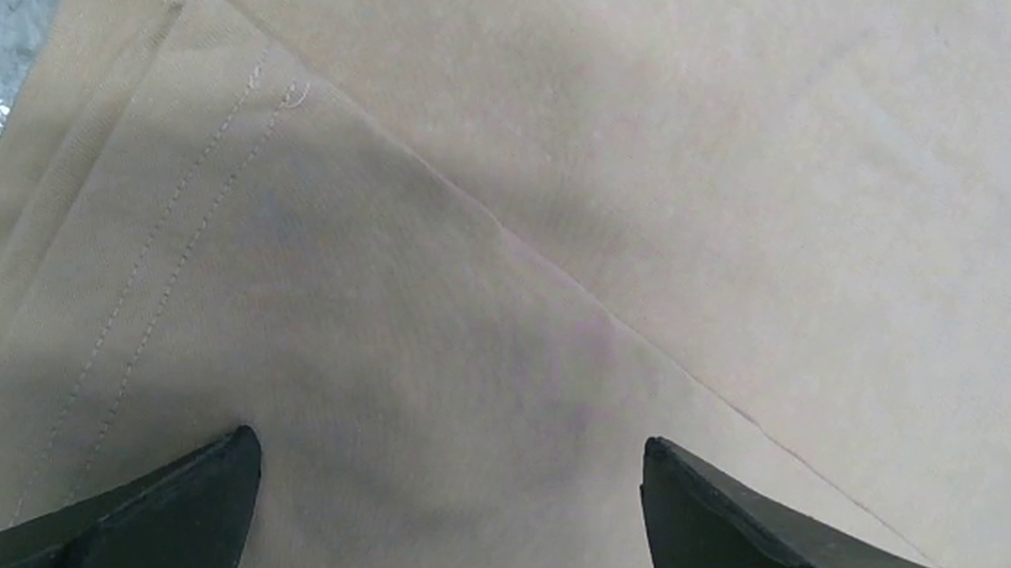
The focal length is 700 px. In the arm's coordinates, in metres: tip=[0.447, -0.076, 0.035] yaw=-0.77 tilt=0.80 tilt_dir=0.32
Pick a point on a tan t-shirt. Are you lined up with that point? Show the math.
Tan t-shirt: pixel (493, 292)
Spot straight below the gripper: (411, 426)
Offset right in the picture ≈ 0.021 m
Offset up in the picture ≈ 0.032 m
Picture right, in the arm's axes = (cos(yaw), sin(yaw)) = (cos(-0.77), sin(-0.77)) = (0.718, -0.696)
Picture up, in the arm's axes = (-sin(yaw), cos(yaw)) = (0.696, 0.718)
Move = offset right × picture right + offset up × picture up = 0.021 × (0.718, -0.696) + 0.032 × (0.696, 0.718) = (0.037, 0.008) m
New position = tip + move = (0.447, -0.076) + (0.037, 0.008) = (0.484, -0.068) m
Length of the move = √(0.037² + 0.008²) = 0.038 m
Lined up (within 0.02 m)? 0.038 ≥ 0.02, so no
